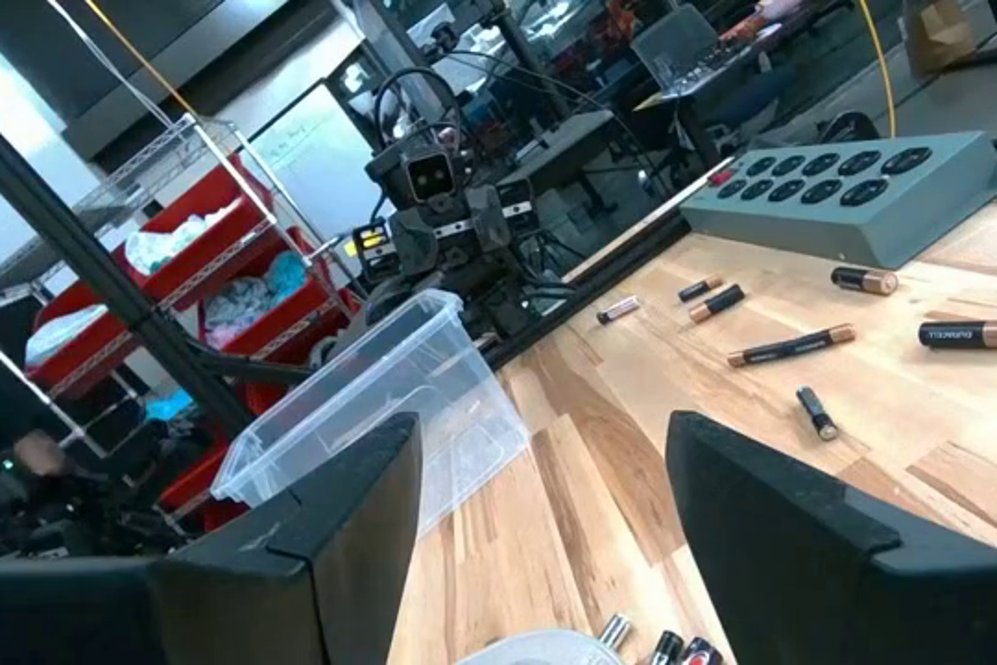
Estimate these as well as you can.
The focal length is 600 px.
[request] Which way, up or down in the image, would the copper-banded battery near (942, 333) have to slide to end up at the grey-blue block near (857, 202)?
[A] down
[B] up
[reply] [B]
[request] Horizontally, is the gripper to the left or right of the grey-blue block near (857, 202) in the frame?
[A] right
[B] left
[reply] [B]
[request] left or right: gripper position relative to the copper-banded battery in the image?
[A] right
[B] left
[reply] [B]
